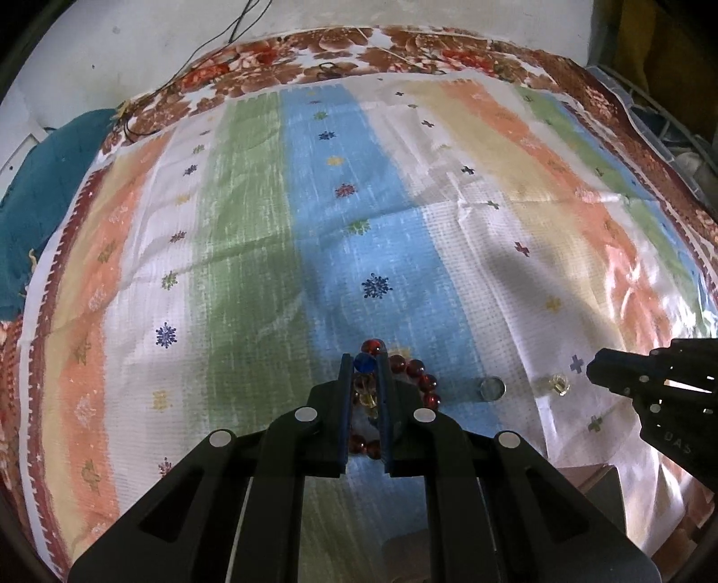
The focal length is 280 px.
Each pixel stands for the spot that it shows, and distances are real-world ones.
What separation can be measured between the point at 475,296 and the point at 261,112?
426 millimetres

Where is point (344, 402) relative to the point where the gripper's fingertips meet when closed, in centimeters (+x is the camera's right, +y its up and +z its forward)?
(-0.6, 0.1, -4.6)

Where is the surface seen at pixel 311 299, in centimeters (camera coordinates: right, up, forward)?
(-4.1, -0.3, 21.2)

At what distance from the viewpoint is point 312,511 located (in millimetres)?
135

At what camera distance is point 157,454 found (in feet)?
0.46

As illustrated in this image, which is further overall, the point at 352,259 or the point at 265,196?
the point at 265,196

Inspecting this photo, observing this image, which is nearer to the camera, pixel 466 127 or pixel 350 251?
pixel 350 251

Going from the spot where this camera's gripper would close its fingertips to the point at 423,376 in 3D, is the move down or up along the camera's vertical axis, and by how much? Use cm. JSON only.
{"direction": "down", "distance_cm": 2.0}

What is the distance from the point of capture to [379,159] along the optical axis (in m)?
0.29

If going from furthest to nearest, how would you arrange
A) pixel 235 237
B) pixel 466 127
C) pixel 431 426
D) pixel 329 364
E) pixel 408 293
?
1. pixel 466 127
2. pixel 235 237
3. pixel 408 293
4. pixel 329 364
5. pixel 431 426

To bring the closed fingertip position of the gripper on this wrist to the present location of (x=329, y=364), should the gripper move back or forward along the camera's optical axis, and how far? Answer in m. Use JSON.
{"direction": "forward", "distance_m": 0.058}

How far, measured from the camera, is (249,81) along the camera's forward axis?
0.44 m

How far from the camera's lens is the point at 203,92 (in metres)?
0.43

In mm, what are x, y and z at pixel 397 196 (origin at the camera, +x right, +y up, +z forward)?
(33, 98, 258)

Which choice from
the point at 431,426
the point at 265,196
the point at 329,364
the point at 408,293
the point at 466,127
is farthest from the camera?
the point at 466,127

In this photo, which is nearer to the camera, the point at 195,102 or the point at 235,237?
the point at 235,237

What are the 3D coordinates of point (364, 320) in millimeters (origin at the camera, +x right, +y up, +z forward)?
(0, -18, 204)

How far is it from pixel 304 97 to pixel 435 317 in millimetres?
431

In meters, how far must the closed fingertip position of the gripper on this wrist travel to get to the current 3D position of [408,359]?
0.07

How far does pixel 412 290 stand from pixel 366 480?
144 millimetres

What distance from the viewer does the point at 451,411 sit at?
171 millimetres

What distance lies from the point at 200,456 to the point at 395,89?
549mm

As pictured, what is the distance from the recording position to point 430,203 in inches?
9.85

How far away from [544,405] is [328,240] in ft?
0.74

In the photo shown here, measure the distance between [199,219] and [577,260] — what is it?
15.97 inches

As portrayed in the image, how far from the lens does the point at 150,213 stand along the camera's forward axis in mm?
262

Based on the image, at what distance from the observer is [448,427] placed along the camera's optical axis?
0.225 ft
